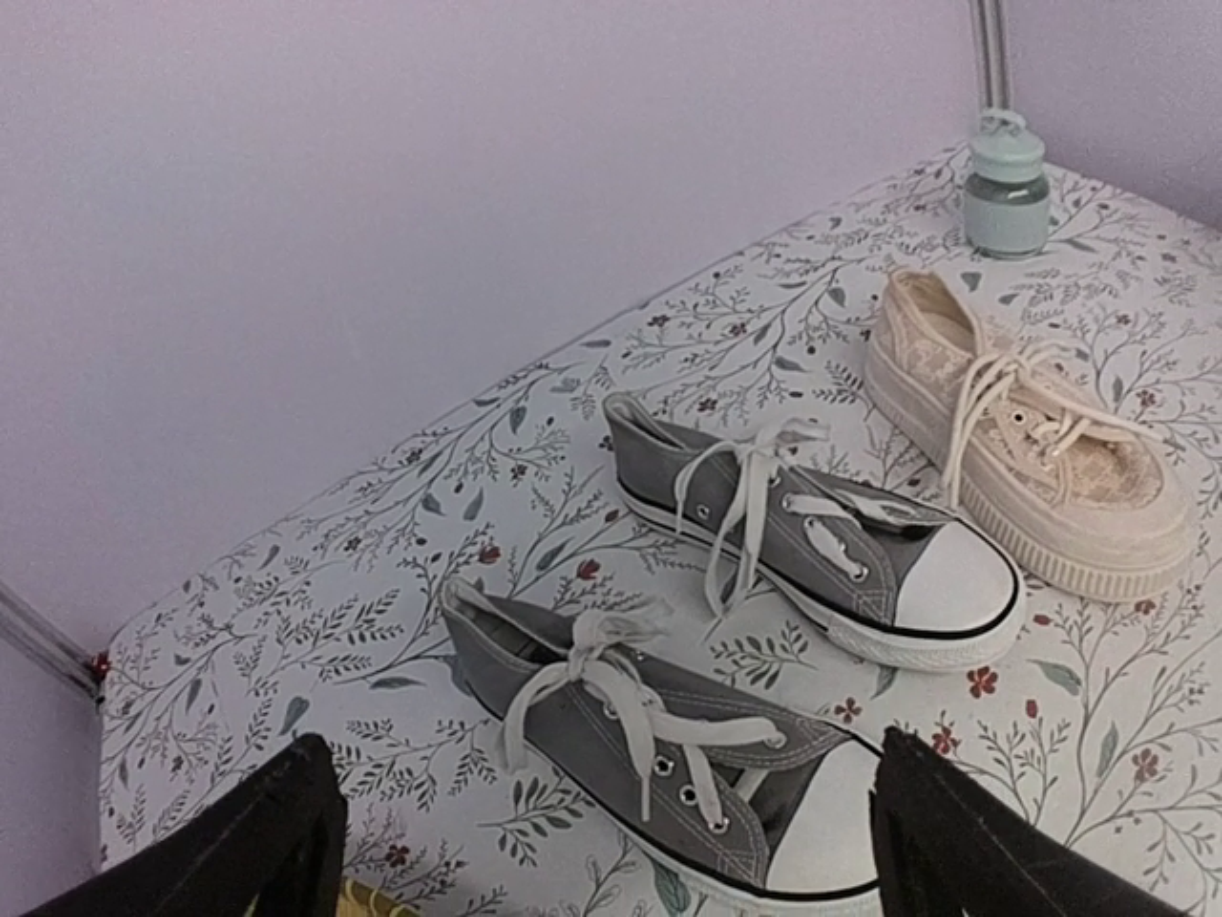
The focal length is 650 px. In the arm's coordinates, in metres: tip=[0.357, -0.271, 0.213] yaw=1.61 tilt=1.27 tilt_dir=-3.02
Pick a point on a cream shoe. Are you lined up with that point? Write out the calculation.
Cream shoe: pixel (1062, 478)
Where the gripper would land if lowered vertically: (732, 902)
Offset right in the picture ≈ 0.194 m
Offset up in the picture ≈ 0.156 m
Picture right, in the arm's axes = (cos(yaw), sin(yaw)) = (cos(1.61), sin(1.61)) = (-0.039, 0.999)
Picture up, in the arm's axes = (-sin(yaw), cos(yaw)) = (-0.999, -0.039)
Move = offset right × picture right + offset up × picture up = 0.194 × (-0.039, 0.999) + 0.156 × (-0.999, -0.039) = (-0.163, 0.188) m
New position = tip + move = (0.357, -0.271) + (-0.163, 0.188) = (0.194, -0.083) m
Distance to move = √((-0.163)² + 0.188²) = 0.249 m
Lined up (within 0.02 m)? 0.249 ≥ 0.02, so no
